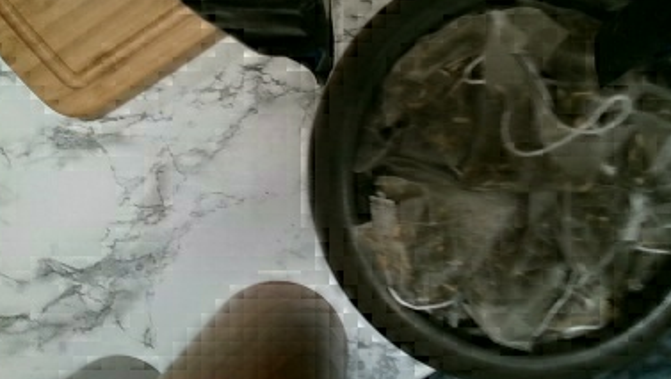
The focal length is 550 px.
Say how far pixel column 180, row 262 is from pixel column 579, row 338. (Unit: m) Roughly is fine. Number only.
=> 0.24
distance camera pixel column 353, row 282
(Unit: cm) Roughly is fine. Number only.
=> 20
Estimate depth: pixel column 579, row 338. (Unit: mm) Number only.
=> 199
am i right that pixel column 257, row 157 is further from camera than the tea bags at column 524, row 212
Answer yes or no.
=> Yes.
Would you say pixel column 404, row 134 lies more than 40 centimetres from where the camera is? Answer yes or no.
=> No.
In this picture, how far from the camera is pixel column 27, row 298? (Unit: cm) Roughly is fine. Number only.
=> 35
